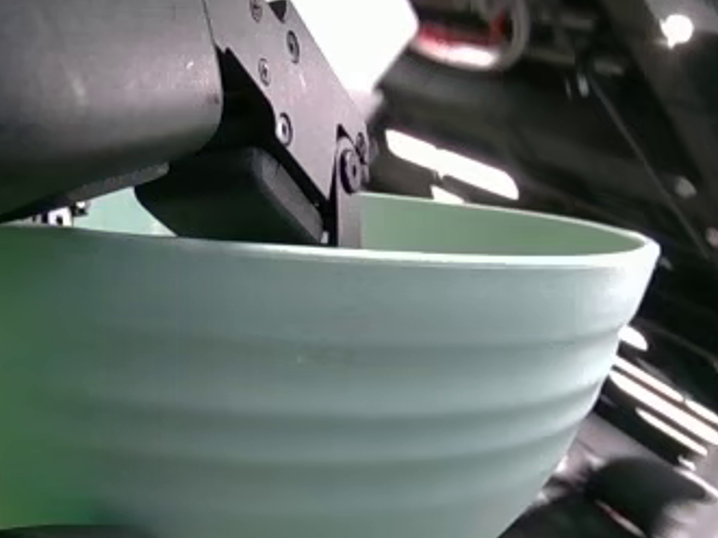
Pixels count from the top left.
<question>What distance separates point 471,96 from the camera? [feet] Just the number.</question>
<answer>19.3</answer>
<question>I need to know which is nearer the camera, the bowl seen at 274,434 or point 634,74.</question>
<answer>bowl seen at 274,434</answer>
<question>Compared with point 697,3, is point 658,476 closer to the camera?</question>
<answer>Yes.</answer>
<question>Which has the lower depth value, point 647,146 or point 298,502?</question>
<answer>point 298,502</answer>
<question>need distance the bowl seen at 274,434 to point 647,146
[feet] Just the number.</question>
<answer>18.5</answer>
